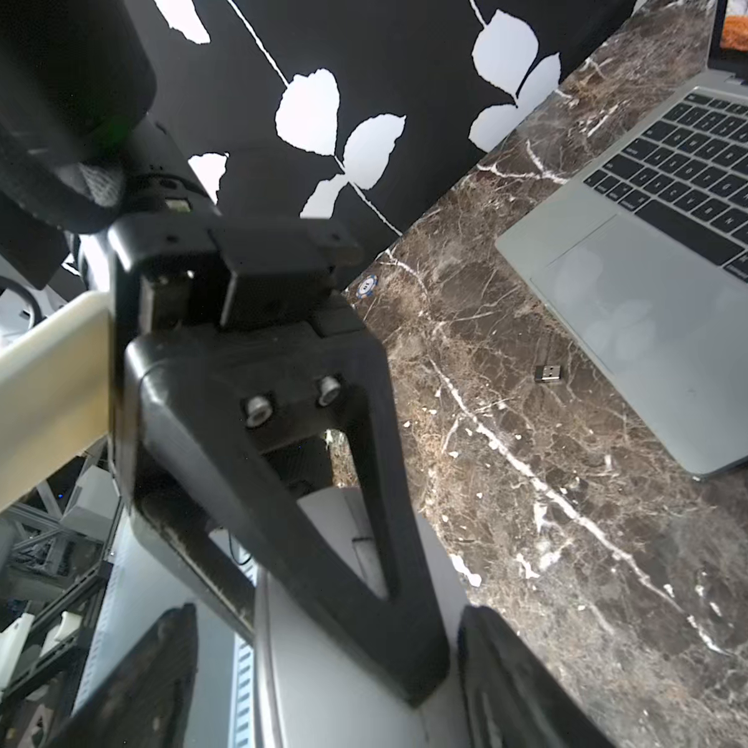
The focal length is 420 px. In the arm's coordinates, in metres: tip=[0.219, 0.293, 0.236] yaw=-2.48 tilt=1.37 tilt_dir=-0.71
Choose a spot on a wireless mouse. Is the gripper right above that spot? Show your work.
Wireless mouse: at (330, 679)
Going straight down, the gripper lands at: (324, 623)
Error right in the image: about 0.006 m
Error up in the image: about -0.012 m
Image right, in the arm's axes = (cos(yaw), sin(yaw)) = (cos(-2.48), sin(-2.48)) = (-0.789, -0.614)
Image up, in the arm's axes = (-sin(yaw), cos(yaw)) = (0.614, -0.789)
Move = error right * image right + error up * image up = 0.006 * (-0.789, -0.614) + (-0.012) * (0.614, -0.789) = (-0.012, 0.006) m
Target = tip + move = (0.219, 0.293) + (-0.012, 0.006) = (0.207, 0.299) m
Length of the move = sqrt((-0.012)^2 + 0.006^2) = 0.013 m
Lined up (within 0.02 m)? 0.013 < 0.02, so yes
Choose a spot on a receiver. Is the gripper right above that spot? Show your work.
Receiver: at (548, 373)
Going straight down, the gripper lands at: (324, 623)
Error right in the image: about 0.049 m
Error up in the image: about 0.223 m
Image right, in the arm's axes = (cos(yaw), sin(yaw)) = (cos(-2.48), sin(-2.48)) = (-0.789, -0.614)
Image up, in the arm's axes = (-sin(yaw), cos(yaw)) = (0.614, -0.789)
Move = error right * image right + error up * image up = 0.049 * (-0.789, -0.614) + 0.223 * (0.614, -0.789) = (0.098, -0.206) m
Target = tip + move = (0.219, 0.293) + (0.098, -0.206) = (0.317, 0.087) m
Length of the move = sqrt(0.098^2 + (-0.206)^2) = 0.228 m
Lined up (within 0.02 m)? 0.228 >= 0.02, so no
